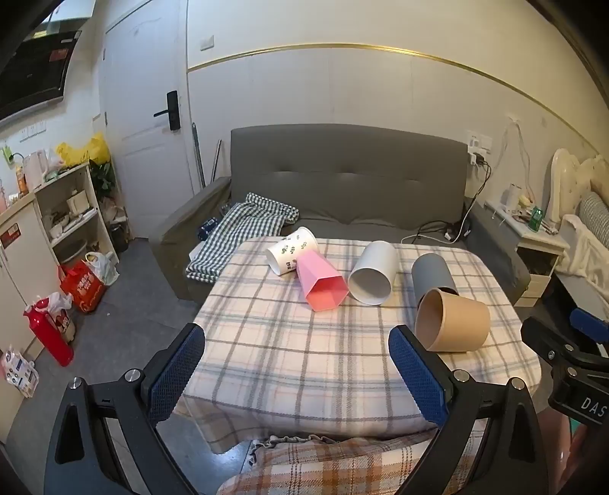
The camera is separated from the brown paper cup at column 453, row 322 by 222mm.
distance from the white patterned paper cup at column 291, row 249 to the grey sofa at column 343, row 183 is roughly 701mm
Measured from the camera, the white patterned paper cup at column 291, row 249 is 400mm away.
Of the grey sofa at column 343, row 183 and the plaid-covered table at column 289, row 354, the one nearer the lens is the plaid-covered table.
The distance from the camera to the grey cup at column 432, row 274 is 314mm.
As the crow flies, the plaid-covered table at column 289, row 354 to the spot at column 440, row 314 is 225mm.
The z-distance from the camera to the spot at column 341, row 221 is 1052mm.
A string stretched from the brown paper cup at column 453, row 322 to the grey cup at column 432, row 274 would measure 108mm.
